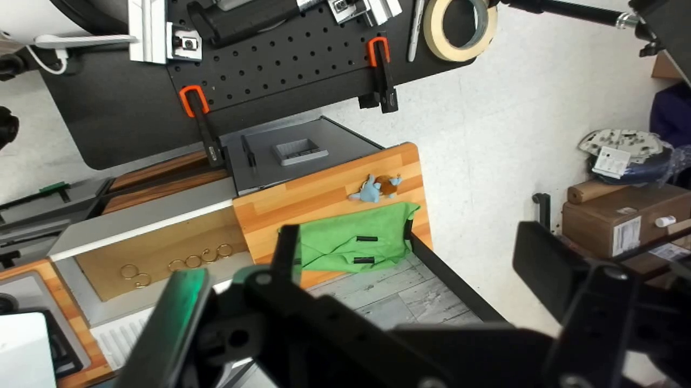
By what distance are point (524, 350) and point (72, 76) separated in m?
0.61

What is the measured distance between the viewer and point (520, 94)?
5.831ft

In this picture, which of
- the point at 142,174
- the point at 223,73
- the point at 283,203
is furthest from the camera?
the point at 142,174

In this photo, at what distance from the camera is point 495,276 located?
2.11m

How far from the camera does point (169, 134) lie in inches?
22.48

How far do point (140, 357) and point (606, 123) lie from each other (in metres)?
2.38

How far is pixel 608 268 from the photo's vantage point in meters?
0.12

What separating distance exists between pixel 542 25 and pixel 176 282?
1960 millimetres

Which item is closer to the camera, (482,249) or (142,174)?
(142,174)

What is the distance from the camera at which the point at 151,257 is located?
824mm

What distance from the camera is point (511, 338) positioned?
0.09 m

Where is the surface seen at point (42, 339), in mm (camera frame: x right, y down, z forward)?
(-534, 252, 694)

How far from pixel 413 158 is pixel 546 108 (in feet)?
4.22

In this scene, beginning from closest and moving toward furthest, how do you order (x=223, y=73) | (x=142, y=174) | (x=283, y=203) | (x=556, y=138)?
(x=223, y=73), (x=283, y=203), (x=142, y=174), (x=556, y=138)

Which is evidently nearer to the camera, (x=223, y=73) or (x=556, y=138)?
(x=223, y=73)

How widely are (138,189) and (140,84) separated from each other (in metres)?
0.58

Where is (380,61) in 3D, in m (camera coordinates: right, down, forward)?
(0.051, -0.208, 0.610)

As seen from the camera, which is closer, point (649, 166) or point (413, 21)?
point (413, 21)

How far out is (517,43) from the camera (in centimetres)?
168.3

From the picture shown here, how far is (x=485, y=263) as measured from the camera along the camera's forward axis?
2.06 metres

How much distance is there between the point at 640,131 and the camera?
6.667ft

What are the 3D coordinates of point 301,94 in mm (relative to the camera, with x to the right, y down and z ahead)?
(-70, -157, 607)

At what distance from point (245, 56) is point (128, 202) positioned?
58.1 cm
